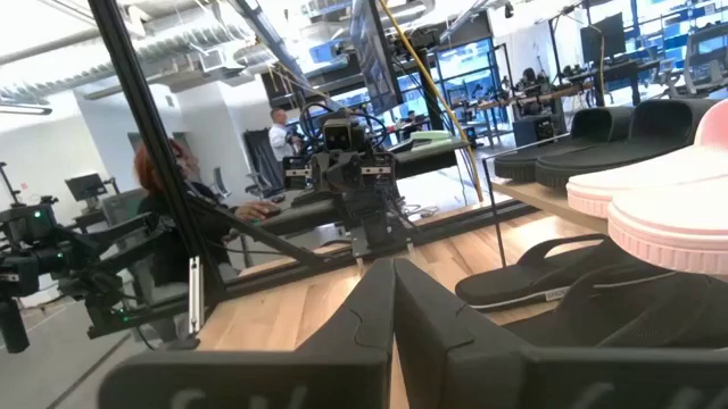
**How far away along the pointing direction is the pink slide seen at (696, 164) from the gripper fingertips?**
about 174 mm

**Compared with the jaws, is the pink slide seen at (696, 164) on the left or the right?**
right

